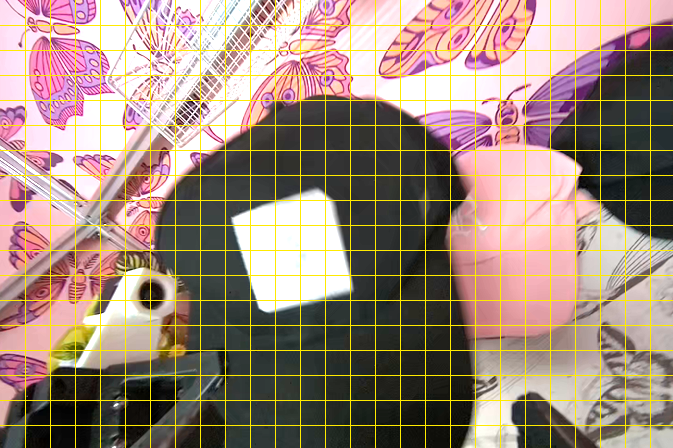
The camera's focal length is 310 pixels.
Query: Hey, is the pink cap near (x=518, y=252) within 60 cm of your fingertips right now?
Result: yes
